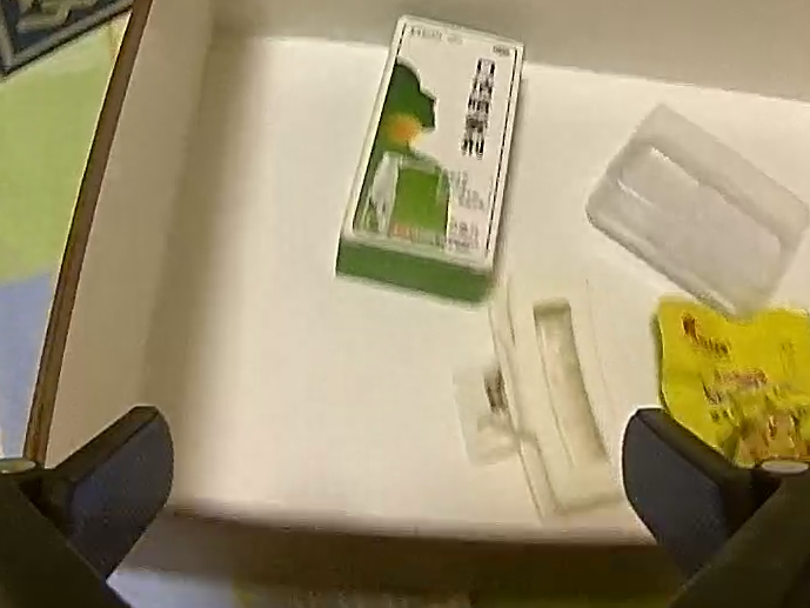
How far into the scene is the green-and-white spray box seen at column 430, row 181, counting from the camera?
about 32.9 cm
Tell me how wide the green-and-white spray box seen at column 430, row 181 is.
about 5.4 cm
